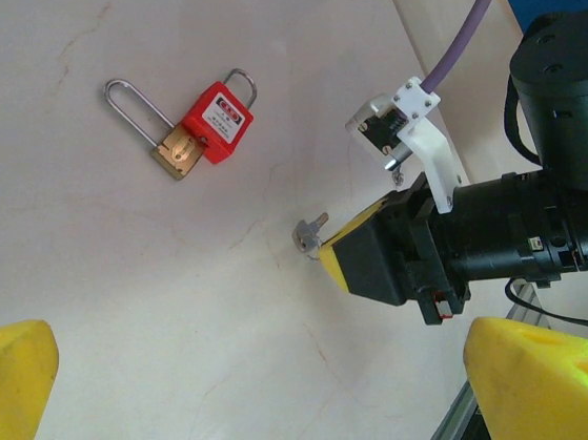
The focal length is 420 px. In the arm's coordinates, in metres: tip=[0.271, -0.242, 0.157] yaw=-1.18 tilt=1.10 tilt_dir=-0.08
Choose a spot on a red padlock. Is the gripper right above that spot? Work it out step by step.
Red padlock: pixel (219, 123)
Where the gripper would land: (57, 370)
Gap right in the image ≈ 0.067 m
Gap up in the image ≈ 0.154 m
Image right, in the arm's axes = (cos(yaw), sin(yaw)) = (cos(-1.18), sin(-1.18)) = (0.381, -0.925)
Image up, in the arm's axes = (-sin(yaw), cos(yaw)) = (0.925, 0.381)
Move = gap right · image right + gap up · image up = 0.067 · (0.381, -0.925) + 0.154 · (0.925, 0.381) = (0.168, -0.003) m
Target = tip + move = (0.271, -0.242) + (0.168, -0.003) = (0.439, -0.245) m
Distance to move = √(0.168² + (-0.003)²) = 0.168 m
Lined up (within 0.02 m)? 0.168 ≥ 0.02, so no
